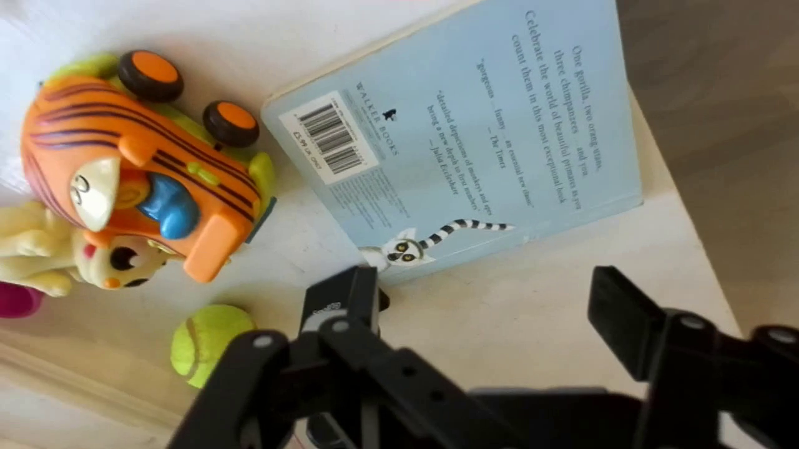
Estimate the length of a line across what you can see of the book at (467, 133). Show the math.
Actual size: about 19.3 cm
Opposite edges: (309, 184), (626, 82)
Apparent size = sqrt((626 - 309)^2 + (184 - 82)^2) = 333 px
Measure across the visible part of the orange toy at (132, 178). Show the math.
Actual size: about 7.2 cm
Opposite edges: (72, 223), (195, 132)
Apparent size = sqrt((195 - 72)^2 + (223 - 132)^2) = 153 px
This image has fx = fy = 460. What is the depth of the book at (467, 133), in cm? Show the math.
Depth = focal length * actual size / apparent size = 460 * 19.3 / 333 = 26.7 cm
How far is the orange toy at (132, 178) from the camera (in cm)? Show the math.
Depth = focal length * actual size / apparent size = 460 * 7.2 / 153 = 21.6 cm
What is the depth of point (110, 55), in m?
0.233
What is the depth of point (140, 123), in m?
0.210
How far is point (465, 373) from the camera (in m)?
0.458
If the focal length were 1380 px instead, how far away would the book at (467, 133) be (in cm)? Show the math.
Depth = focal length * actual size / apparent size = 1380 * 19.3 / 333 = 80.0 cm
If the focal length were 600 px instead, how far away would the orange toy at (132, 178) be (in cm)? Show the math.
Depth = focal length * actual size / apparent size = 600 * 7.2 / 153 = 28.2 cm
